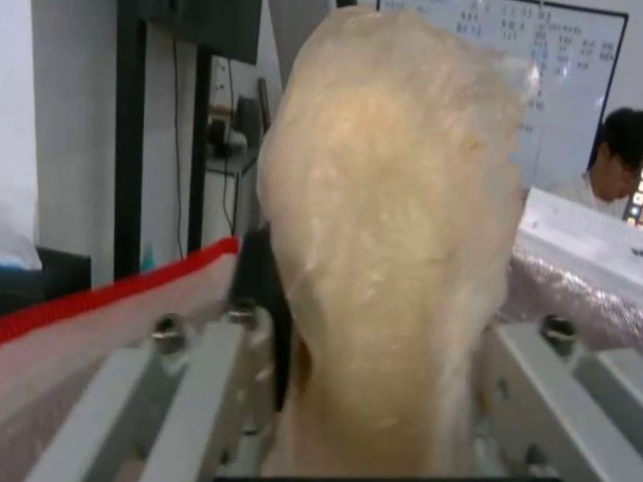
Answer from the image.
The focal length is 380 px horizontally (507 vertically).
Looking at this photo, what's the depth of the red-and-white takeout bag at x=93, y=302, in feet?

0.5 ft

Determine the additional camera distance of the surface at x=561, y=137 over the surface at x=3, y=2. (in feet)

6.9 ft

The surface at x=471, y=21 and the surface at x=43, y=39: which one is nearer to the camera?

the surface at x=43, y=39

